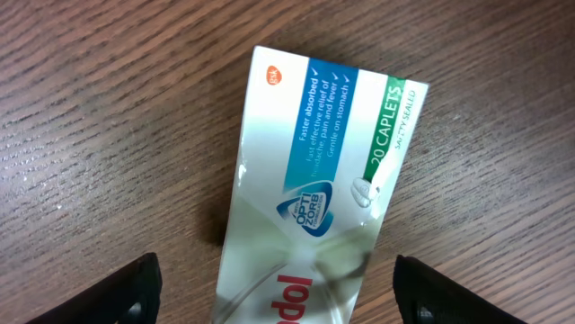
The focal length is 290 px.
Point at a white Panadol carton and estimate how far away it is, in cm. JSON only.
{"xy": [332, 112], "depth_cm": 8.1}
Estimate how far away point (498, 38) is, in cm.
10.6
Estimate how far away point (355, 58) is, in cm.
10.3
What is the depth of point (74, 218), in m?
0.108
